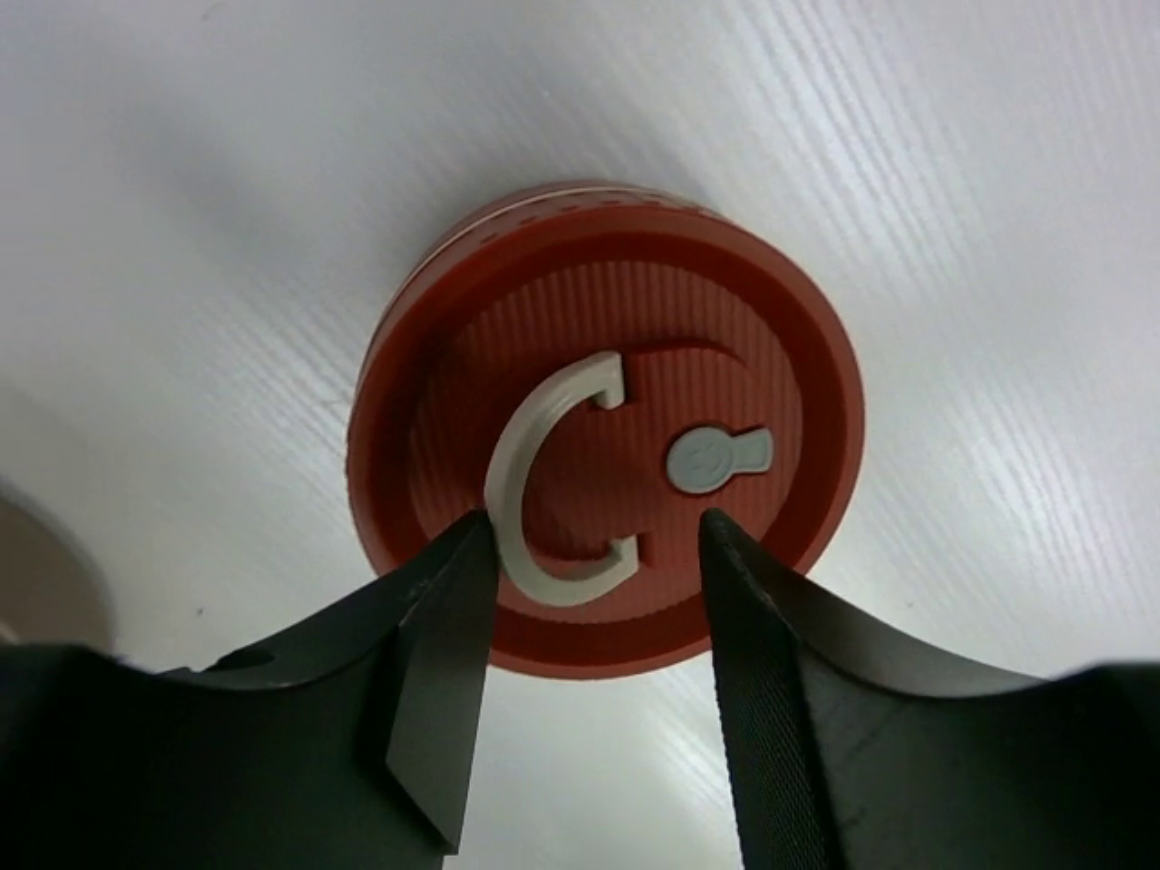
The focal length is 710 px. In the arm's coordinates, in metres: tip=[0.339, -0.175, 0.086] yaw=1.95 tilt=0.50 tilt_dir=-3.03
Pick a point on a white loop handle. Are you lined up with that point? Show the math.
White loop handle: pixel (593, 379)
Where the gripper would land: (588, 508)
Gap right in the picture ~ 0.001 m
Gap up in the picture ~ 0.030 m
Picture right, in the arm's axes = (cos(yaw), sin(yaw)) = (cos(1.95), sin(1.95)) = (-0.370, 0.929)
Picture up, in the arm's axes = (-sin(yaw), cos(yaw)) = (-0.929, -0.370)
Move = gap right * picture right + gap up * picture up = 0.001 * (-0.370, 0.929) + 0.030 * (-0.929, -0.370) = (-0.028, -0.010) m
Goal = tip + move = (0.339, -0.175) + (-0.028, -0.010) = (0.311, -0.185) m
Distance to move = sqrt((-0.028)**2 + (-0.010)**2) = 0.030 m
Lined up (within 0.02 m)? 0.030 >= 0.02, so no
